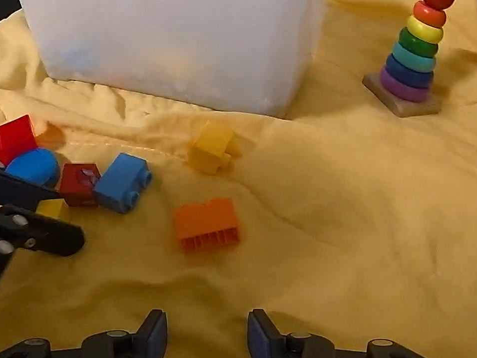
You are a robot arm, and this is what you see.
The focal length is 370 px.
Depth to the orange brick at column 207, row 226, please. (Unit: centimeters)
Around 18.3 centimeters
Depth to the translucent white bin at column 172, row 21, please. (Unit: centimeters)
Around 21.6 centimeters
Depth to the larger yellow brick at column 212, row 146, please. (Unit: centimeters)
Around 21.7 centimeters
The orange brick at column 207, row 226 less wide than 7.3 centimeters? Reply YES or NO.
YES
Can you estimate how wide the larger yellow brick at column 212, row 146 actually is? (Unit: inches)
Around 1.1 inches
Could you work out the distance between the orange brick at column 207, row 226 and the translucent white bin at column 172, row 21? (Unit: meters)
Around 0.142 meters
